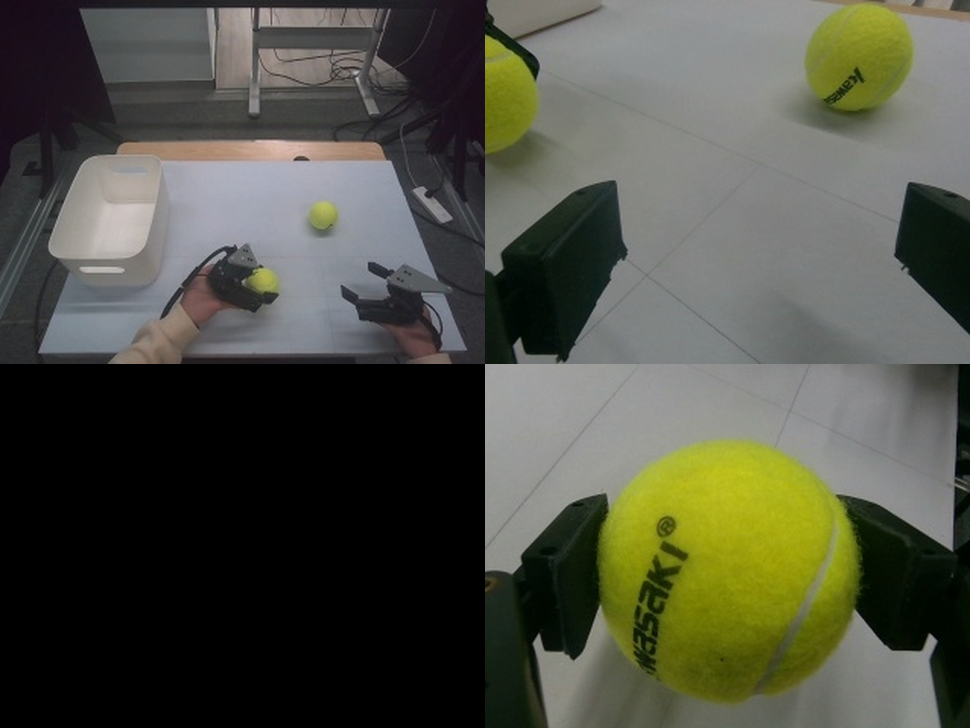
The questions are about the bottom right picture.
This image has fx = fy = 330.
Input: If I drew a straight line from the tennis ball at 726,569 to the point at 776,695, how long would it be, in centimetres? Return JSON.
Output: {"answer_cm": 8.2}
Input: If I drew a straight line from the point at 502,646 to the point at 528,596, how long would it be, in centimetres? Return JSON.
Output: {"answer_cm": 2.2}
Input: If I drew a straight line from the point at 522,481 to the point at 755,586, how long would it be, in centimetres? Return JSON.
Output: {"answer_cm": 12.7}
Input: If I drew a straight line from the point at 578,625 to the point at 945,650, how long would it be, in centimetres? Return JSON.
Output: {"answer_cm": 8.7}
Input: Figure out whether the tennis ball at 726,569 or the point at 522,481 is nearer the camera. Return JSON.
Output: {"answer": "tennis ball at 726,569"}
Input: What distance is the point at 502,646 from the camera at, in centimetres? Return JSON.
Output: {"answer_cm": 5.2}
